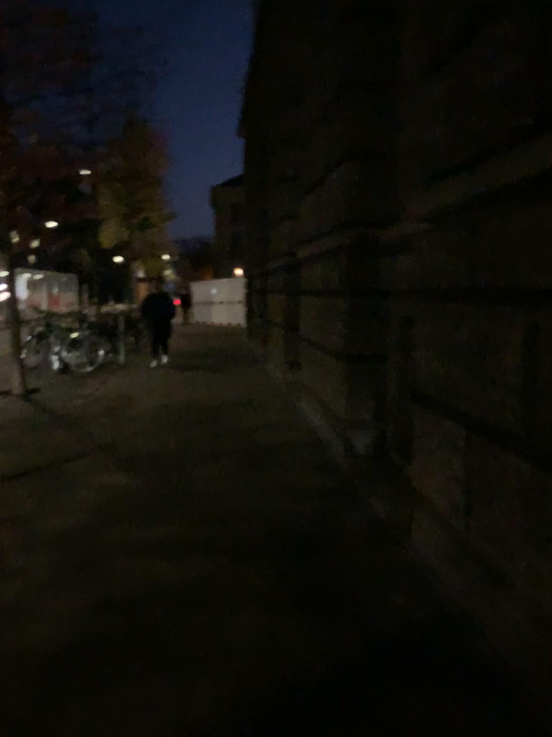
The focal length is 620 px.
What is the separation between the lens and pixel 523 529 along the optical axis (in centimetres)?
203

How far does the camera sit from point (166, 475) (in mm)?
4562

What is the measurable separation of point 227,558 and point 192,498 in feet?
3.20

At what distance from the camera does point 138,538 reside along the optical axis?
3379mm

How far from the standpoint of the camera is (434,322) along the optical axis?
2.82 meters

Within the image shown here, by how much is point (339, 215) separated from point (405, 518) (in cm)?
248

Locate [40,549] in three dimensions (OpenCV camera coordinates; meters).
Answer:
(-1.24, 1.00, 3.27)

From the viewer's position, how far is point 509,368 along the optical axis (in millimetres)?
2125

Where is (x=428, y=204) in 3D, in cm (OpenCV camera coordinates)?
(69, -70, 276)

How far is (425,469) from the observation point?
3.00 m

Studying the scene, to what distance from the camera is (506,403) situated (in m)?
2.15

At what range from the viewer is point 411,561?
2986 millimetres

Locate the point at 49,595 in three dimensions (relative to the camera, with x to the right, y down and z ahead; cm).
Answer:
(-101, 105, 275)

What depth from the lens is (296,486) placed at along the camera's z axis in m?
4.22
